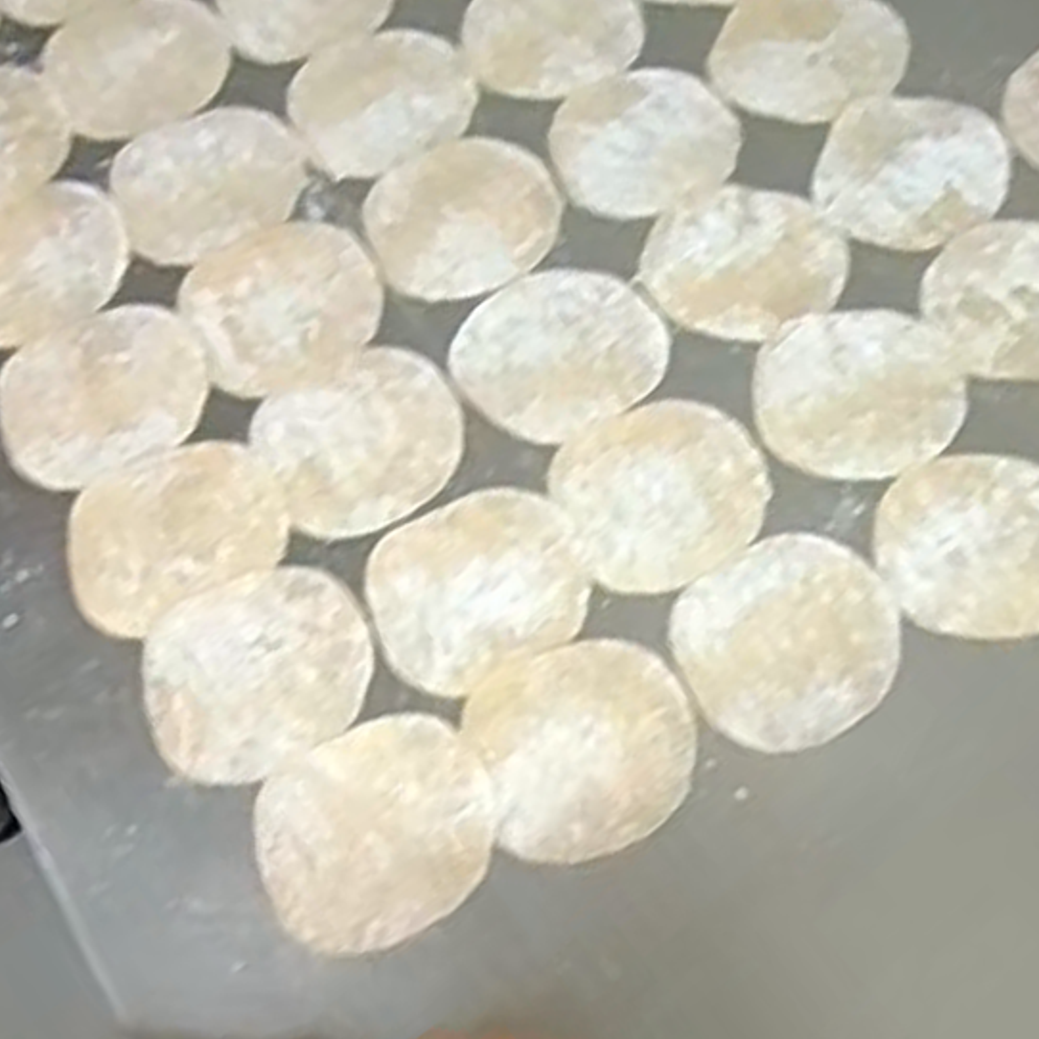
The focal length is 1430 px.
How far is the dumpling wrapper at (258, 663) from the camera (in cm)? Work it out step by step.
Edge pixels: (141, 673), (374, 673)
Actual size ≈ 8.8 cm
Apparent size = 374 − 141 = 233 px
Distance = focal length × actual size ÷ apparent size = 1430 × 8.8 ÷ 233 = 54.0 cm
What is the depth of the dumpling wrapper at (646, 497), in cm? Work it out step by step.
Edge pixels: (581, 543), (758, 447)
Actual size ≈ 7.9 cm
Apparent size = √((758 − 581)² + (543 − 447)²) = 201 px
Distance = focal length × actual size ÷ apparent size = 1430 × 7.9 ÷ 201 = 56.2 cm
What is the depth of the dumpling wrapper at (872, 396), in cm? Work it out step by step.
Edge pixels: (751, 400), (968, 400)
Actual size ≈ 8.8 cm
Apparent size = 968 − 751 = 217 px
Distance = focal length × actual size ÷ apparent size = 1430 × 8.8 ÷ 217 = 58.0 cm
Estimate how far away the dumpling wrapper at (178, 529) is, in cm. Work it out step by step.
Edge pixels: (71, 589), (273, 476)
Actual size ≈ 9.1 cm
Apparent size = √((273 − 71)² + (589 − 476)²) = 231 px
Distance = focal length × actual size ÷ apparent size = 1430 × 9.1 ÷ 231 = 56.3 cm
